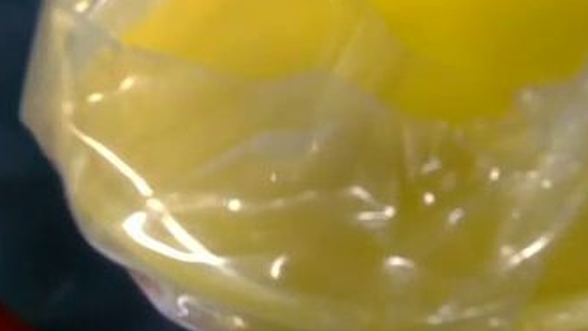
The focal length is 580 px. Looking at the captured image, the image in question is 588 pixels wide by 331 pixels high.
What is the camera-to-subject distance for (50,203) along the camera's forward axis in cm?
32.6

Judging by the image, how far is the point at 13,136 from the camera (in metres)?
0.363

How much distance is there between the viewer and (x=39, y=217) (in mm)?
320

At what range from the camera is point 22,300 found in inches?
11.37

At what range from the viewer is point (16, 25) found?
43.4 cm
